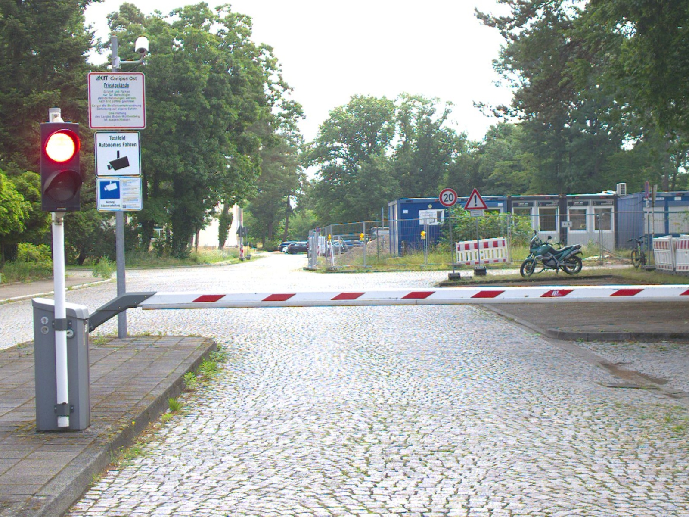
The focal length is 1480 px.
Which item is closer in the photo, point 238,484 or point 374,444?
point 238,484

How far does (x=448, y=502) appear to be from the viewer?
27.1 ft

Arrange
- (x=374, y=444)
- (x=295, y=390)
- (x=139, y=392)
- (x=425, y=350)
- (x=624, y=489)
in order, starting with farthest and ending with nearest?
(x=425, y=350)
(x=295, y=390)
(x=139, y=392)
(x=374, y=444)
(x=624, y=489)

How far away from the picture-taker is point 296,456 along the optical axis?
32.6 ft

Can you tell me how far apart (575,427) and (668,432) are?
0.73 m

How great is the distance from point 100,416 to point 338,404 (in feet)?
10.5

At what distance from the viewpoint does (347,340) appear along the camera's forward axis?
70.3 feet

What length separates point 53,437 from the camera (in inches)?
392

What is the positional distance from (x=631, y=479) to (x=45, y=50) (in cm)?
5291

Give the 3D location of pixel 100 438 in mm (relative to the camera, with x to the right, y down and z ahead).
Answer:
(-1633, 1196, 9874)

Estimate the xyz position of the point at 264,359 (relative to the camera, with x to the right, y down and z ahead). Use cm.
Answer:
(-98, 123, 1800)

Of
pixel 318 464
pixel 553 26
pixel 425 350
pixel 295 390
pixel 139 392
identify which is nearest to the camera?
pixel 318 464

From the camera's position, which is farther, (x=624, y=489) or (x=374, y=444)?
(x=374, y=444)

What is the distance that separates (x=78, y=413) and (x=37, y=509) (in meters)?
2.68

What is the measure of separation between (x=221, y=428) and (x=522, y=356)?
8453mm

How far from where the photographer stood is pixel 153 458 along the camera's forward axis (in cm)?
987

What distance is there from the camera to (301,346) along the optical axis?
20.3 m

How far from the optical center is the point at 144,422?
10.9 metres

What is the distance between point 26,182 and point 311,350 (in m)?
38.2

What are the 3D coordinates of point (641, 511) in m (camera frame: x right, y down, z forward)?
(1.60, 1.35, 7.96)

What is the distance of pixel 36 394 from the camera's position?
41.4 ft

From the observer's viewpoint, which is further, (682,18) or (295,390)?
(682,18)

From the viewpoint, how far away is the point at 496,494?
27.6ft
